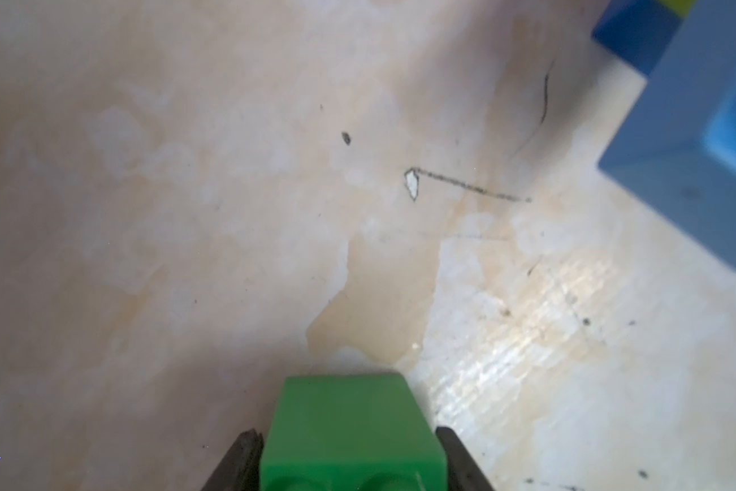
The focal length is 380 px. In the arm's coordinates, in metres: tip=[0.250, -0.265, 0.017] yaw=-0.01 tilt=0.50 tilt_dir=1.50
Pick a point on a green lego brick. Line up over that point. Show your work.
Green lego brick: at (353, 461)
Going straight down, the gripper lands at: (340, 454)
Offset right in the picture ≈ 0.001 m
Offset up in the picture ≈ 0.014 m
Picture right, in the arm's axes = (cos(yaw), sin(yaw)) = (cos(-0.01), sin(-0.01)) = (1.000, -0.010)
Picture up, in the arm's axes = (-sin(yaw), cos(yaw)) = (0.010, 1.000)
Move = offset right · picture right + offset up · picture up = 0.001 · (1.000, -0.010) + 0.014 · (0.010, 1.000) = (0.001, 0.014) m
Goal = tip + move = (0.250, -0.265) + (0.001, 0.014) = (0.251, -0.251) m
Distance to move = √(0.001² + 0.014²) = 0.014 m
Lined up before moving (within 0.02 m)? 0.014 < 0.02, so yes
